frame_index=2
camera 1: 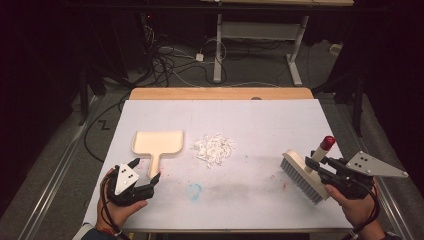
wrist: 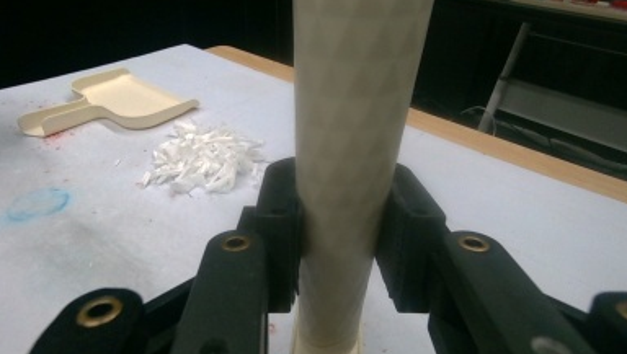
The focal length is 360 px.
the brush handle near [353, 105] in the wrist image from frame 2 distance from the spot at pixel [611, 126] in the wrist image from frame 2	172.8 centimeters
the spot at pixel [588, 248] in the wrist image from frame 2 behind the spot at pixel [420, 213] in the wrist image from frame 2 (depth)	24.7 centimeters
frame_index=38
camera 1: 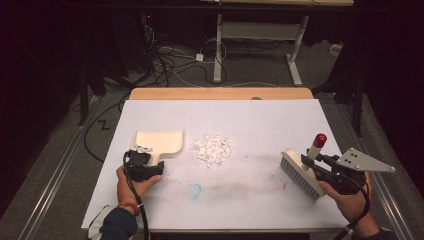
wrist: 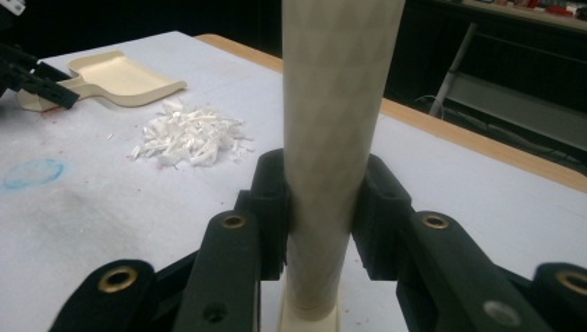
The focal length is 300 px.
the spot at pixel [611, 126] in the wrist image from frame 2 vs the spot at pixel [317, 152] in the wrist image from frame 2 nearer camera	the spot at pixel [317, 152] in the wrist image from frame 2
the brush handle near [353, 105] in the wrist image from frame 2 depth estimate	6.9 centimeters
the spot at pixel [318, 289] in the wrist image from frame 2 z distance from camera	10.5 centimeters
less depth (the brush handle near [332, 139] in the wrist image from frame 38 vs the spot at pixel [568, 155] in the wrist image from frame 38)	the brush handle near [332, 139] in the wrist image from frame 38
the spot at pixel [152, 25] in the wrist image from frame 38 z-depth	116.2 centimeters
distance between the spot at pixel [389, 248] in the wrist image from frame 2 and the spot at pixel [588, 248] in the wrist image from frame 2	33.7 centimeters
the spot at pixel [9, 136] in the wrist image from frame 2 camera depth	40.3 centimeters
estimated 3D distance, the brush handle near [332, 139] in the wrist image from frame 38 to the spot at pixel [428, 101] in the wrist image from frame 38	182.8 centimeters
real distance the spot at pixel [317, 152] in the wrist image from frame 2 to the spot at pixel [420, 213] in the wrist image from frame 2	2.7 centimeters
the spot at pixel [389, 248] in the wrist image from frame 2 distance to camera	8.8 centimeters
